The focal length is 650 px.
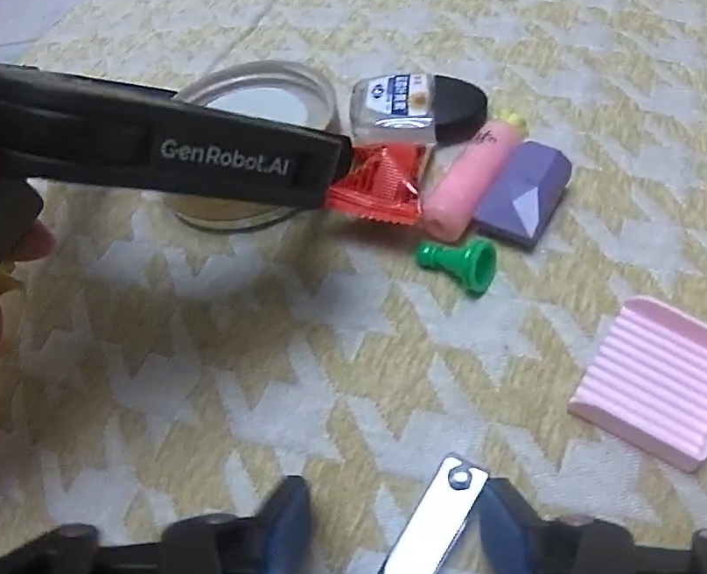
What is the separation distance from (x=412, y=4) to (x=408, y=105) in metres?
0.112

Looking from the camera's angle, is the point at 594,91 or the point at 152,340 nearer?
the point at 152,340

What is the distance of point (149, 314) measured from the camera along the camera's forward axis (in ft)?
0.725

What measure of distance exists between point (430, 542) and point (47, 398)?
0.138 meters

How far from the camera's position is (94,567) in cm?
8.0

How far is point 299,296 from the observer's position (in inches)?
8.46

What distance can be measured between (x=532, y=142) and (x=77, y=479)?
0.622 ft

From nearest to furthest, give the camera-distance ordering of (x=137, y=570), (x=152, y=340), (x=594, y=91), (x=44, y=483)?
(x=137, y=570) → (x=44, y=483) → (x=152, y=340) → (x=594, y=91)

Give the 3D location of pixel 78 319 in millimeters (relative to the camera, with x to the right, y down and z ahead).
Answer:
(-102, 11, 225)

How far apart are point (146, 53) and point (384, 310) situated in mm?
227

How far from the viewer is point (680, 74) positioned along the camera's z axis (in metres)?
0.260

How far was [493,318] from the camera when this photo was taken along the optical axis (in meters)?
0.198

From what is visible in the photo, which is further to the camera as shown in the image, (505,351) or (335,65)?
(335,65)

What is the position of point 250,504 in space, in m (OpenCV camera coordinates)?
(-0.029, 0.060, 0.173)

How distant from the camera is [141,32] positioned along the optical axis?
354mm

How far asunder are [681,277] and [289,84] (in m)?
0.163

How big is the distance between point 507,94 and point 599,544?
21.7cm

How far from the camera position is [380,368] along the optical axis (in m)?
0.193

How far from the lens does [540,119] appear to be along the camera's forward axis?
251 mm

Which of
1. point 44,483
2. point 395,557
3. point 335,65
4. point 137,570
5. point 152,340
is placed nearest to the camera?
point 137,570

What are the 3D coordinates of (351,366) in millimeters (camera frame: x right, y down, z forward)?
(-1, 24, 196)

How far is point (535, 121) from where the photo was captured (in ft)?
0.822

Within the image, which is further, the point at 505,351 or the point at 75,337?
the point at 75,337
